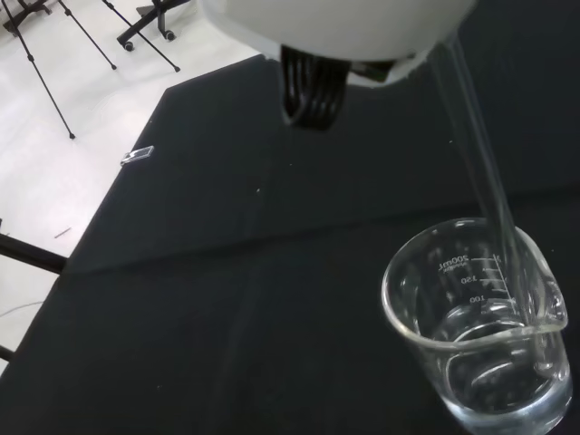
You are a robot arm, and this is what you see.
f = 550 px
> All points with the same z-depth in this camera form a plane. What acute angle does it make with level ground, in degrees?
52°.
